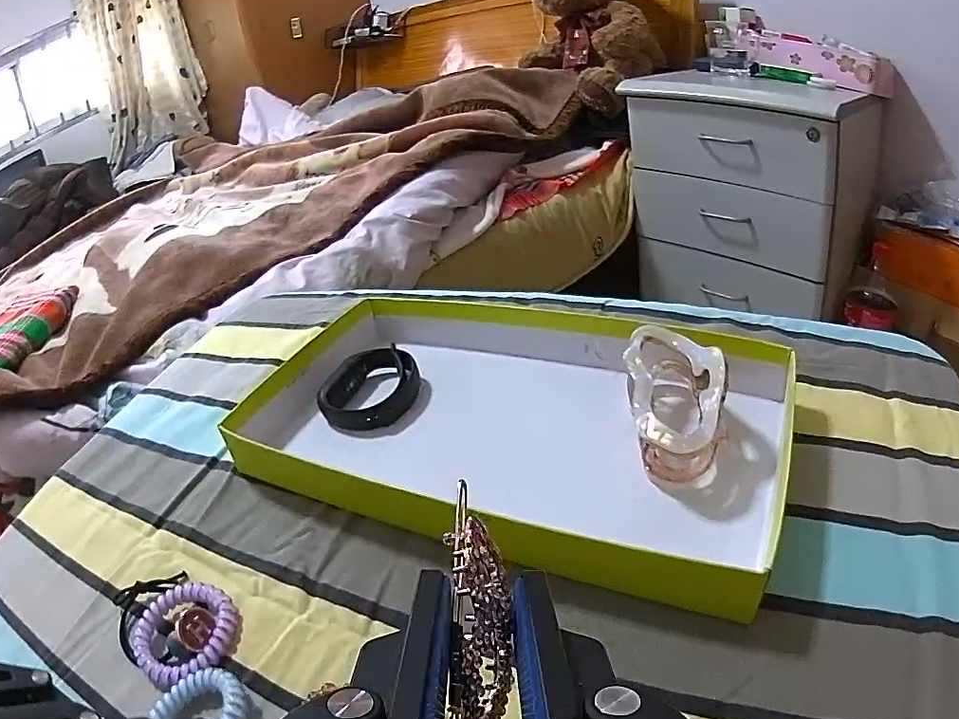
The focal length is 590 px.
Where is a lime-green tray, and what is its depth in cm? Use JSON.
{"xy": [729, 592], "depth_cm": 19.0}
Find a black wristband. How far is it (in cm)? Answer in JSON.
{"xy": [345, 382], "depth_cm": 34.5}
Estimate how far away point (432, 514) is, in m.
0.242
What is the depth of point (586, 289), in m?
1.209
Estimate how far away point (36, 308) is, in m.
0.748
